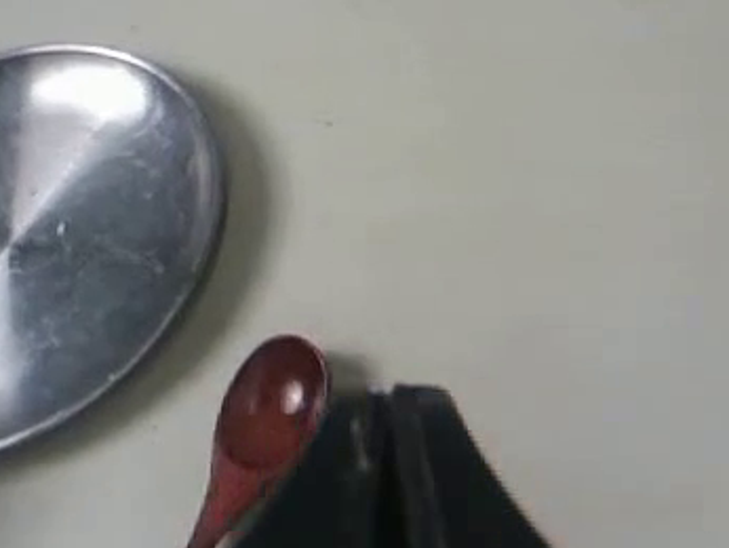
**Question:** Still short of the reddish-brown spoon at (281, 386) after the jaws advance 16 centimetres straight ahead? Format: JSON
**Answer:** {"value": true}

